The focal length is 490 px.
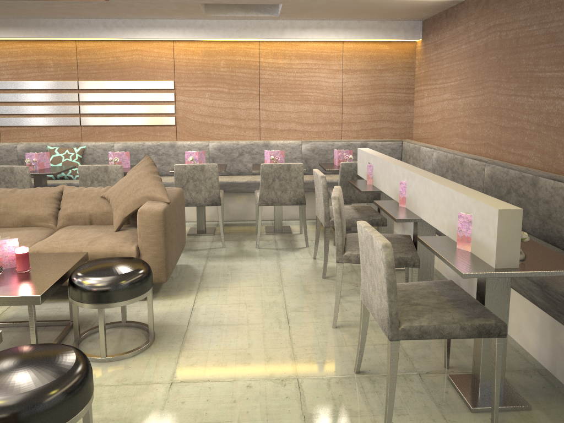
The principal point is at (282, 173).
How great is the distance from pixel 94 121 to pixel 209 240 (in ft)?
6.98

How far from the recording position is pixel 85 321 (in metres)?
2.90

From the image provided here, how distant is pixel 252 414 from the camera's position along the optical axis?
2026 millimetres

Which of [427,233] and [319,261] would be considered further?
[319,261]

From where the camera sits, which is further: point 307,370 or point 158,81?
point 158,81

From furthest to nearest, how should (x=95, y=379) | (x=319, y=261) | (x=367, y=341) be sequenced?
1. (x=319, y=261)
2. (x=367, y=341)
3. (x=95, y=379)

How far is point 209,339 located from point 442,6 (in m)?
3.68

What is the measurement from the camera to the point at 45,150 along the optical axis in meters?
5.40

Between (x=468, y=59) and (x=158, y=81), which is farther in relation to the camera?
(x=158, y=81)

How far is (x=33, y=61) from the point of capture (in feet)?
17.8

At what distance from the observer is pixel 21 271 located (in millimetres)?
2529

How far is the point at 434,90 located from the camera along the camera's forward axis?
5104 millimetres

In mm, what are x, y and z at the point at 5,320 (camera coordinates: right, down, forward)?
(-1654, 881, 2915)

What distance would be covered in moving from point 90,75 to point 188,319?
3.61 meters

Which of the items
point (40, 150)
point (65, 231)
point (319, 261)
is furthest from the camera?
point (40, 150)

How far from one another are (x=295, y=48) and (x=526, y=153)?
2.98 metres

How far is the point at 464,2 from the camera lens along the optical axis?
4.35m

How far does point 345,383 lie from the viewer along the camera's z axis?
225 centimetres

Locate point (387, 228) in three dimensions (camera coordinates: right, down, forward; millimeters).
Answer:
(818, 432, 3777)

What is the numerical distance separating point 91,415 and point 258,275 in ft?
6.82

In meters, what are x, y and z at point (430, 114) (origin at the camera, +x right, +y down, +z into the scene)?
(1.59, -0.63, 5.22)

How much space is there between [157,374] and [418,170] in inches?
70.5

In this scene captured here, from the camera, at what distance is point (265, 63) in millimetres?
5579
